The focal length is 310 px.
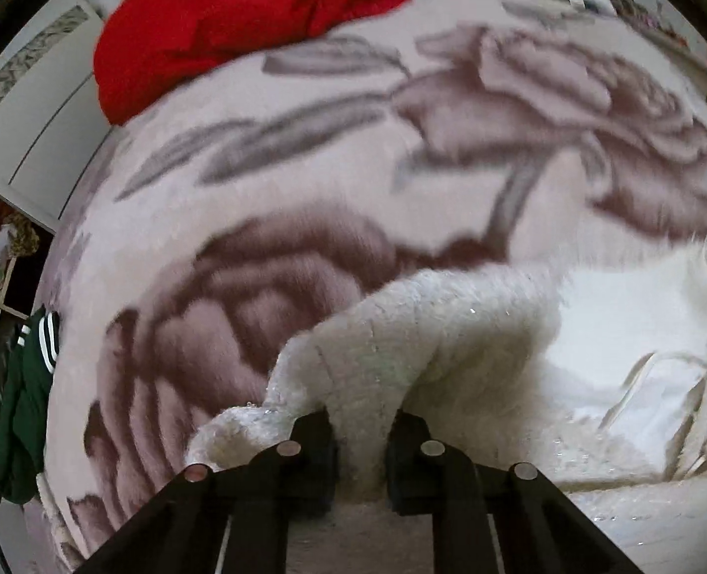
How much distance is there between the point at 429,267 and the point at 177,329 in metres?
0.170

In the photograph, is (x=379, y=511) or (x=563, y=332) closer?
(x=379, y=511)

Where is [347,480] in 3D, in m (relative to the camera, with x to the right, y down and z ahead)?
(-0.002, 0.062, 0.083)

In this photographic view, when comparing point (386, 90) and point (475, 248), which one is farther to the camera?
point (386, 90)

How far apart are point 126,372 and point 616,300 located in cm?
33.1

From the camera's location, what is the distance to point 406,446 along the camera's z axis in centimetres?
7.7

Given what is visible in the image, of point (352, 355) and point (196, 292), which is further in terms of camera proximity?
point (196, 292)

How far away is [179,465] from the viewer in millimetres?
144

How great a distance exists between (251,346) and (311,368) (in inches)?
2.98

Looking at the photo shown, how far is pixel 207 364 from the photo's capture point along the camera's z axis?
0.168 meters

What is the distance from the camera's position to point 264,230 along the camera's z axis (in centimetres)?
20.1

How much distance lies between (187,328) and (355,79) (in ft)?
0.941

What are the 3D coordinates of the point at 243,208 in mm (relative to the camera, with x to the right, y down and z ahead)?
(-83, -61, 216)

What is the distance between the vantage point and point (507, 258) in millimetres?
156

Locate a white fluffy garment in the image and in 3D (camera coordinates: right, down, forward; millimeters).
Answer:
(435, 349), at (30, 23, 106)

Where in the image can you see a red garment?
(236, 27)

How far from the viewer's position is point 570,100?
19.8 cm

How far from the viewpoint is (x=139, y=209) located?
268mm

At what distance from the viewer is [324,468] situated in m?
0.070
